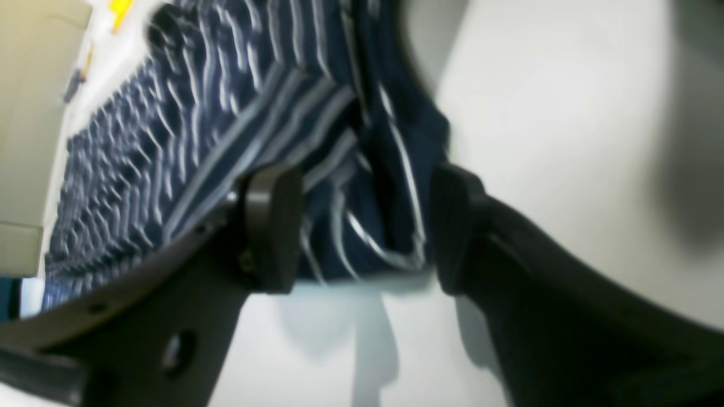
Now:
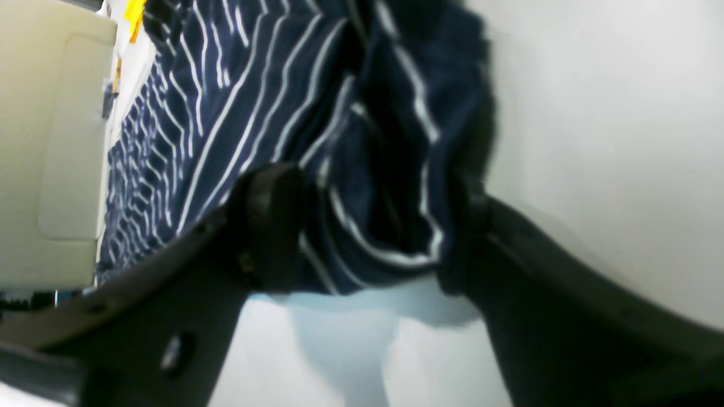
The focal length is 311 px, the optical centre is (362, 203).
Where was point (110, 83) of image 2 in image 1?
[78, 68]
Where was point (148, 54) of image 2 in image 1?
[132, 50]
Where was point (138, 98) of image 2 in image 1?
[116, 92]
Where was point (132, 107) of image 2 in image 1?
[108, 99]
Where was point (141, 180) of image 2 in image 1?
[116, 174]
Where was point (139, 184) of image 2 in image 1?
[111, 178]
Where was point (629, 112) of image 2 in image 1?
[520, 186]
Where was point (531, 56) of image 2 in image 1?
[471, 140]
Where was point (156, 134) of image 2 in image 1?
[138, 133]
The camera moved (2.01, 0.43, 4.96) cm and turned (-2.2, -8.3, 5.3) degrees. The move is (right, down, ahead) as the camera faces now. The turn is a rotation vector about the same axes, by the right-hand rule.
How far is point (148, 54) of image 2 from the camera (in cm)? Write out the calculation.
Match in image 1: (132, 50)
Lens distortion: small
Corrected for the turn = (132, 50) rotated by (2.2, 8.3, -5.3) degrees = (180, 68)
Parallax in x = 180 - 148 = 32 px
Pixels from centre = 180 - 362 = -182 px
Depth = (focal length * move right - pixels from centre * move ahead) / parallax = (311 * 2.01 - (-182) * 4.96) / 32 = (625.11 - (-902.72)) / 32 = 1527.83 / 32 = 47.7 cm
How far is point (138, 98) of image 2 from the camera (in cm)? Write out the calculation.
Match in image 1: (116, 92)
Lens distortion: small
Corrected for the turn = (116, 92) rotated by (2.2, 8.3, -5.3) degrees = (171, 109)
Parallax in x = 171 - 138 = 33 px
Pixels from centre = 171 - 362 = -191 px
Depth = (focal length * move right - pixels from centre * move ahead) / parallax = (311 * 2.01 - (-191) * 4.96) / 33 = (625.11 - (-947.36)) / 33 = 1572.47 / 33 = 47.7 cm
